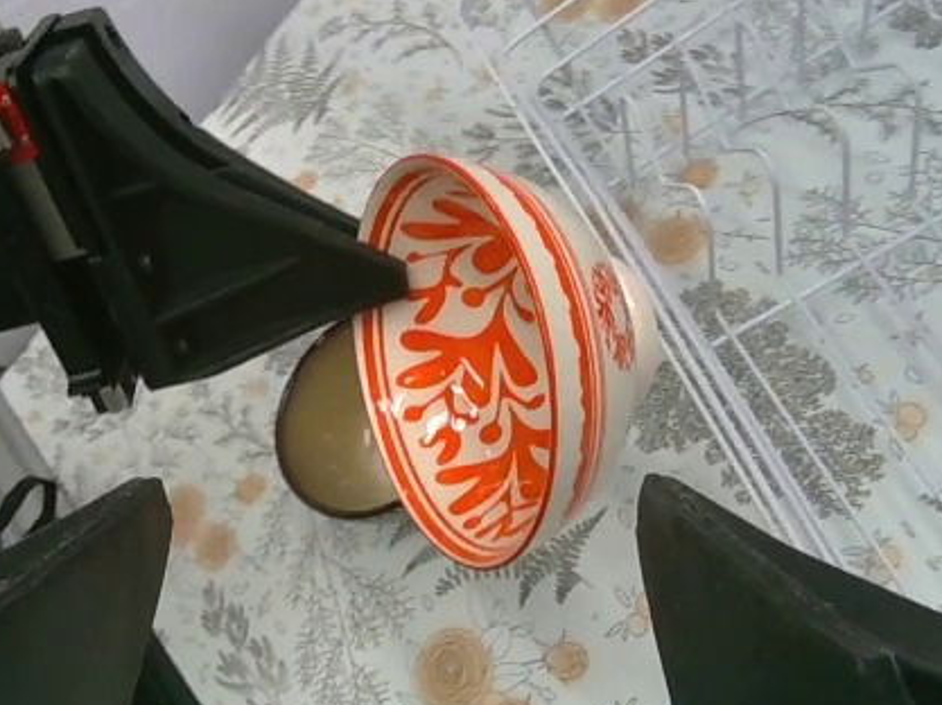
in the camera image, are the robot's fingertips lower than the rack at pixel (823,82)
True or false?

True.

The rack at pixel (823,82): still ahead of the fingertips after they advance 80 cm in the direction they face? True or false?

False.

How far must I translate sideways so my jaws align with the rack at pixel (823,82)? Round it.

21 cm right.

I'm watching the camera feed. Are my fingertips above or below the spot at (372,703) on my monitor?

Above.

